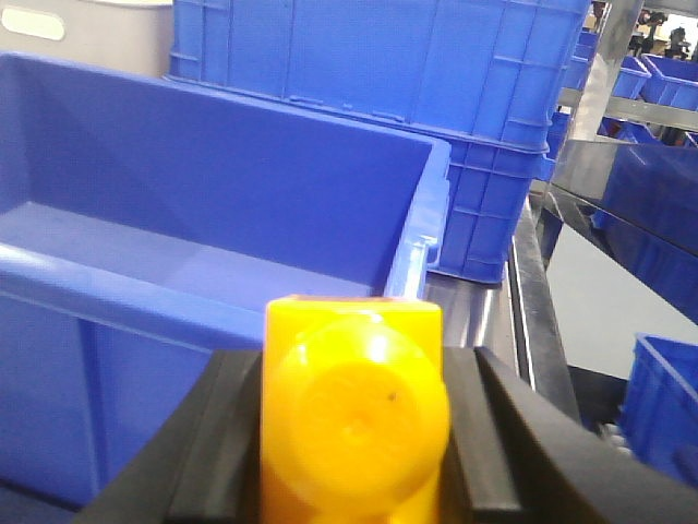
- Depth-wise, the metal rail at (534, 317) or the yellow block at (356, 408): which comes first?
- the yellow block
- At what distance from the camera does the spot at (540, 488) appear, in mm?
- 74 mm
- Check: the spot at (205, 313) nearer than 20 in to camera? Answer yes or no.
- yes
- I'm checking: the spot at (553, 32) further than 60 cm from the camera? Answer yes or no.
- no
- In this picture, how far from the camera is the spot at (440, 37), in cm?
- 52 cm
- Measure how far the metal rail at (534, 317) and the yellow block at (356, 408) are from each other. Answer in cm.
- 51 cm
